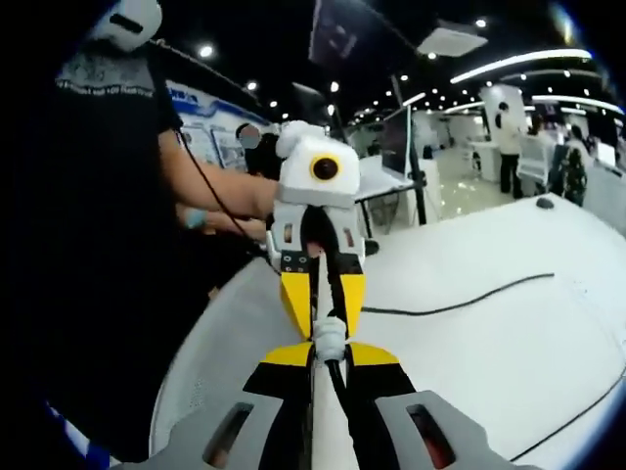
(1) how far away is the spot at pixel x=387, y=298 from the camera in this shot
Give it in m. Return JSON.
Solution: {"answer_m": 0.395}
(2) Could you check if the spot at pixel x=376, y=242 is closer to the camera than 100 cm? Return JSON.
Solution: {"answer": true}
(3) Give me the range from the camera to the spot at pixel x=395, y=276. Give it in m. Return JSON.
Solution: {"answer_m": 0.448}
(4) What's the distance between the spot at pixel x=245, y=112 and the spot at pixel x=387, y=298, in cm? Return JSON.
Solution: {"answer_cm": 350.9}
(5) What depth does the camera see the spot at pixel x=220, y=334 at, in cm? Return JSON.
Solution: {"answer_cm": 24.0}
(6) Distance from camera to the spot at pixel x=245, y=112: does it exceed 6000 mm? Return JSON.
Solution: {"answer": false}
